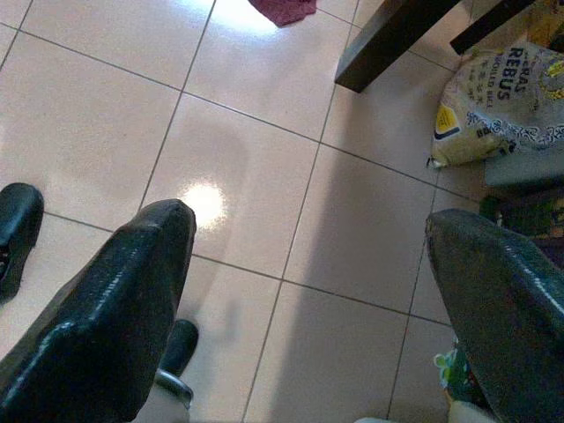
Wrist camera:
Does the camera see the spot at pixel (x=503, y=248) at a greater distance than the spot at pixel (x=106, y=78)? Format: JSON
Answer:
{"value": false}
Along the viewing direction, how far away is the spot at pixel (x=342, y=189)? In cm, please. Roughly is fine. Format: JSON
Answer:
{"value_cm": 74}
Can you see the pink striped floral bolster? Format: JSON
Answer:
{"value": false}
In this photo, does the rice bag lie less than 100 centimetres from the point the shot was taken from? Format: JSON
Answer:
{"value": true}
